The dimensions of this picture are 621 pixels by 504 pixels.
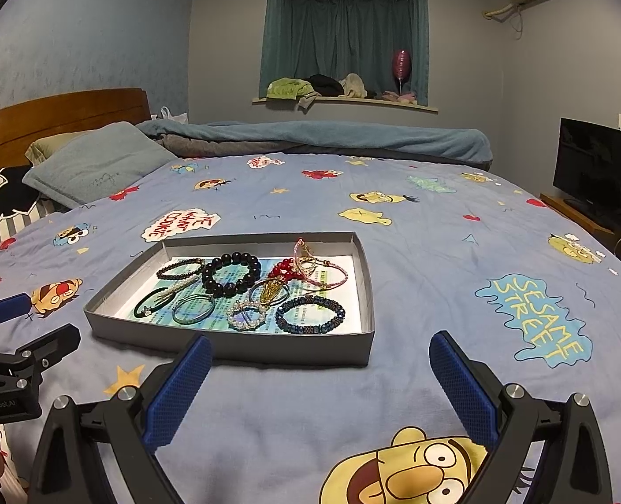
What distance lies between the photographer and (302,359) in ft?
0.640

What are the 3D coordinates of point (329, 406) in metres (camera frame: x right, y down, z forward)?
(0.013, 0.107, 0.165)

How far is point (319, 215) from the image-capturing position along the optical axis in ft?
1.654

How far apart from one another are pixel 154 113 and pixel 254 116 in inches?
34.98

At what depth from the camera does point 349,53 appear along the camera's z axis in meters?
2.254

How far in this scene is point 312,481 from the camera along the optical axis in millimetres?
121

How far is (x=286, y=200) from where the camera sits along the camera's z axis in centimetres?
59.0

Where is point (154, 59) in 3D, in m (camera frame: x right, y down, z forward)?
(-1.219, -1.513, 1.446)

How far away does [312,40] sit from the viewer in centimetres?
220.1

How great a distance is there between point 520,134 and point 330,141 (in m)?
1.709

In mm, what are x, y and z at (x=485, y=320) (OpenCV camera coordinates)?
(182, 70, 233)

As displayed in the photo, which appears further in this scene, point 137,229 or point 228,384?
point 137,229

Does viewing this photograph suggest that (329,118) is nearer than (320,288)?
No

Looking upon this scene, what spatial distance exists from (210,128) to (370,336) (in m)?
1.365

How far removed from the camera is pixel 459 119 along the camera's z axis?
76.55 inches

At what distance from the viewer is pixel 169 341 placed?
202 millimetres

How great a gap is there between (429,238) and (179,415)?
1.384 feet

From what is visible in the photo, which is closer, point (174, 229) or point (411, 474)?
point (411, 474)

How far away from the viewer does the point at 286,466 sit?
131mm

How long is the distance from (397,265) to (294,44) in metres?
2.792

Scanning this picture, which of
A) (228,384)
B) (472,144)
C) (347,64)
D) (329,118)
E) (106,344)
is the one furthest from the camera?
(347,64)

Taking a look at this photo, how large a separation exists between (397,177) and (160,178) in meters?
0.804

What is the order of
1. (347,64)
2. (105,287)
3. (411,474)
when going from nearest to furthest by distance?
(411,474) < (105,287) < (347,64)
